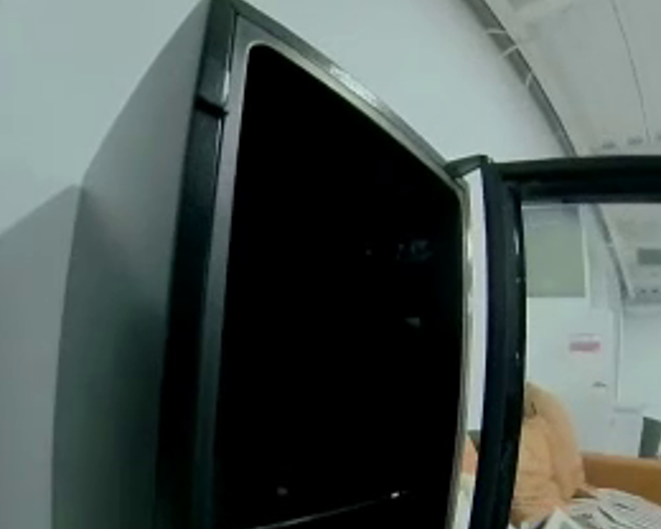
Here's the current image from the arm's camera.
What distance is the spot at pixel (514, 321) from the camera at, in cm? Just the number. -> 42.4
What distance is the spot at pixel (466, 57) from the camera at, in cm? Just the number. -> 177.1
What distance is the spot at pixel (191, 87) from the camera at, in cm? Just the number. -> 23.3
